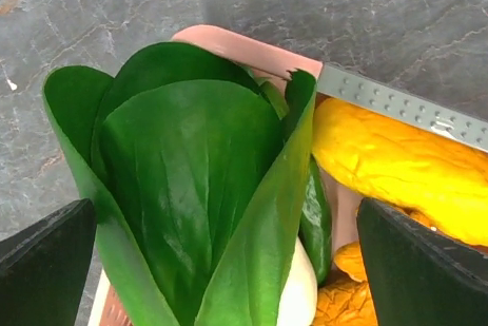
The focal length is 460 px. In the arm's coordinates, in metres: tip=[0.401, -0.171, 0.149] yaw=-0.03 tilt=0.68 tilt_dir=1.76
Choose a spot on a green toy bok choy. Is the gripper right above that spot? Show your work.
Green toy bok choy: at (189, 160)
Going straight down, the gripper lands at: (225, 209)
Gap right in the picture ≈ -0.009 m
Gap up in the picture ≈ 0.019 m
Picture right, in the arm's axes = (cos(yaw), sin(yaw)) = (cos(-0.03), sin(-0.03)) = (1.000, -0.030)
Picture up, in the arm's axes = (-sin(yaw), cos(yaw)) = (0.030, 1.000)
Move = gap right * picture right + gap up * picture up = -0.009 * (1.000, -0.030) + 0.019 * (0.030, 1.000) = (-0.008, 0.019) m
Goal = tip + move = (0.401, -0.171) + (-0.008, 0.019) = (0.393, -0.152) m
Distance to move = sqrt((-0.008)^2 + 0.019^2) = 0.021 m
Lined up (within 0.02 m)? 0.021 >= 0.02, so no
